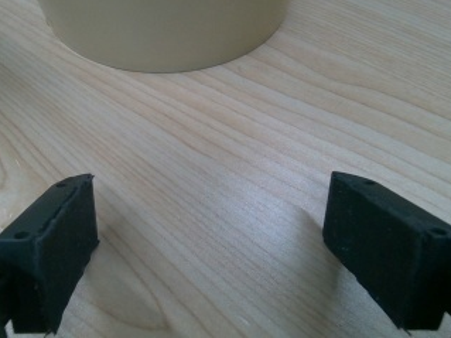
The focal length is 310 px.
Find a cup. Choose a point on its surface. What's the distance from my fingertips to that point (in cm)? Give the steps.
Where the fingertips would meet: pixel (207, 191), depth ~ 11.2 cm
Cup: pixel (157, 36), depth ~ 12.2 cm
Forward = object depth - fingertip depth = 12.2 - 11.2 = 1.0 cm
Right of the fingertips ~ -1.9 cm
Down from the fingertips ~ -6.1 cm
Distance = sqrt(forward**2 + right**2 + down**2) = sqrt(1.0**2 + (-1.9)**2 + (-6.1)**2) = 6.5 cm
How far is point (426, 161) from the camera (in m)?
0.12
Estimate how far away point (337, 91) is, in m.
0.13
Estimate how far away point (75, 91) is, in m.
0.14
